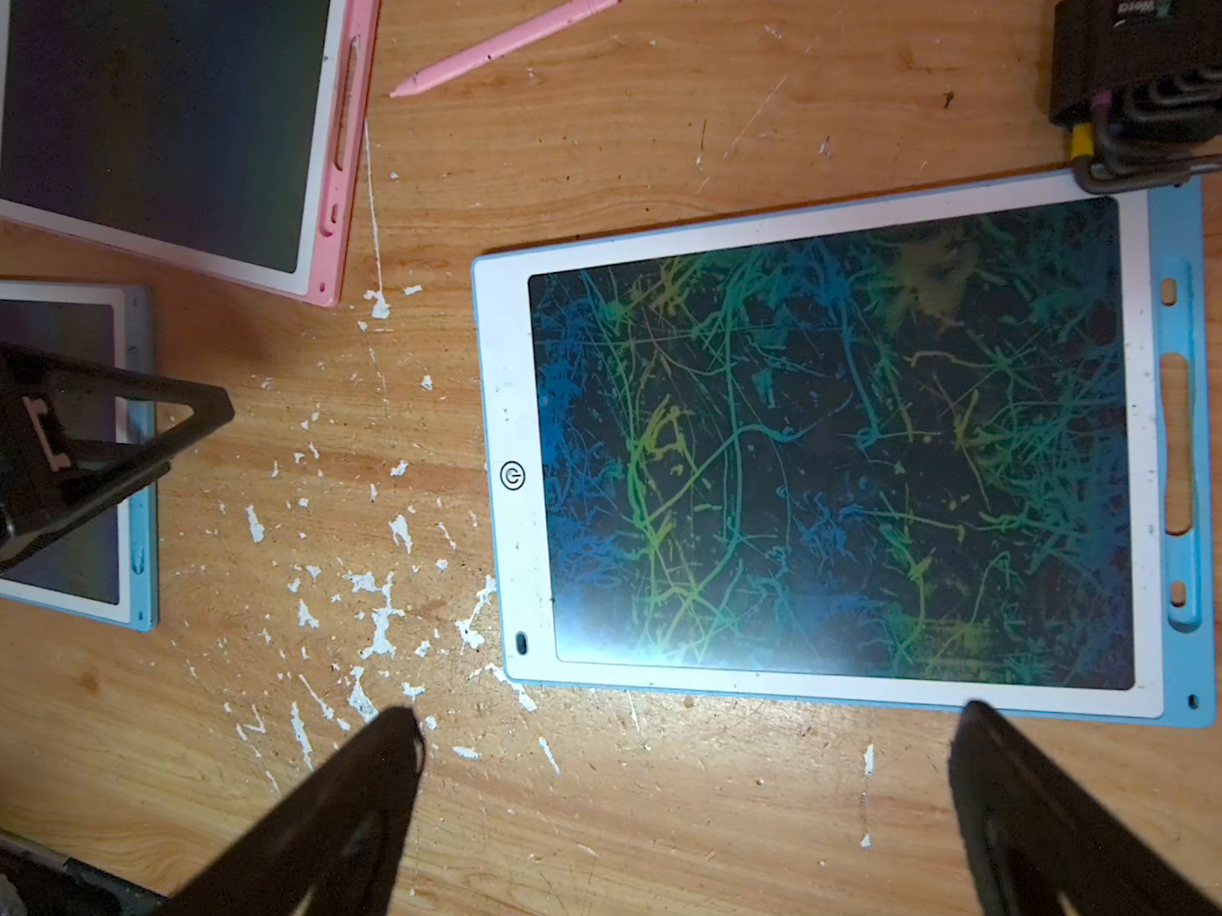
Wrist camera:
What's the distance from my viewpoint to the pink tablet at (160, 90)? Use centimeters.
Approximately 31.2 centimeters
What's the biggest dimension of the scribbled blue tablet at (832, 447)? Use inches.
Approximately 11.2 inches
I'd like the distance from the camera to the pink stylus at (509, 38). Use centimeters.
Approximately 25.6 centimeters
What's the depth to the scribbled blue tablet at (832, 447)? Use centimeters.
Approximately 22.8 centimeters
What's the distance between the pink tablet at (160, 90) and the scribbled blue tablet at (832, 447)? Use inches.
Approximately 15.9 inches
